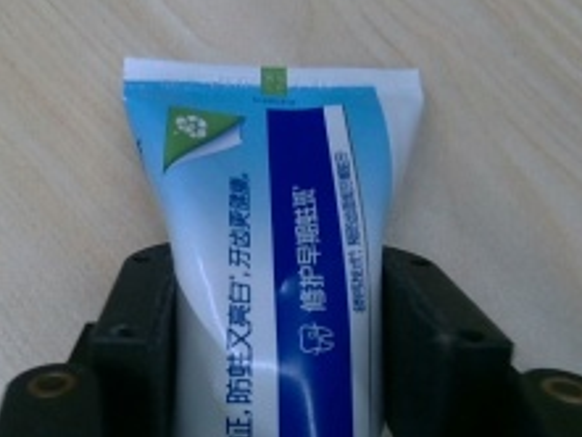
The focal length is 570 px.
The estimated depth of the spot at (48, 185) from the camera is 11.6 cm.
The spot at (414, 364) has a depth from the camera of 7.7 cm.
The estimated depth of the spot at (267, 390) from the camera is 7.9 cm.
The spot at (456, 167) is at a depth of 12.9 cm.
The camera is separated from the spot at (298, 127) by 11.3 cm.
The camera sees the spot at (346, 259) at a depth of 8.3 cm.
From the viewpoint of this photo, the spot at (380, 198) is 9.6 cm away.
